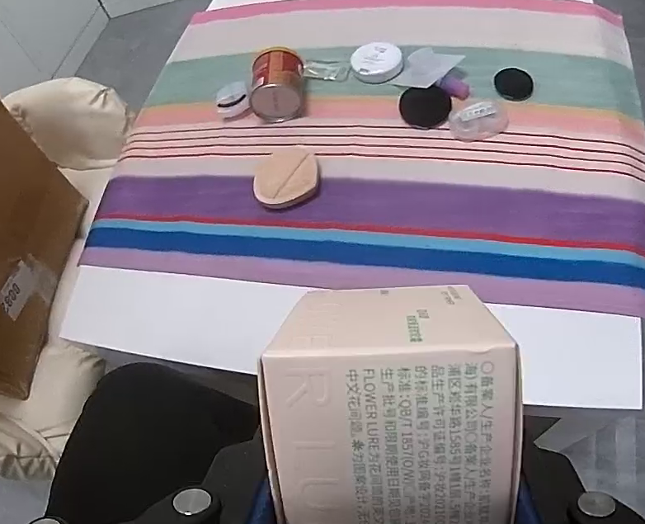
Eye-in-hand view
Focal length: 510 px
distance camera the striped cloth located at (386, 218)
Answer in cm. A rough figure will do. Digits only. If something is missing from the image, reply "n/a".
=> 46
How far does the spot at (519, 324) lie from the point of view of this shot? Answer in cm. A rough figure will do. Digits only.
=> 39
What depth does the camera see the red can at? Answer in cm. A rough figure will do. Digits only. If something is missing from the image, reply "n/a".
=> 51
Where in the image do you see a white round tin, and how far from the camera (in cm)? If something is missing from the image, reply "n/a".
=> (378, 63), 54 centimetres
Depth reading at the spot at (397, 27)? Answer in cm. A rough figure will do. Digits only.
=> 59
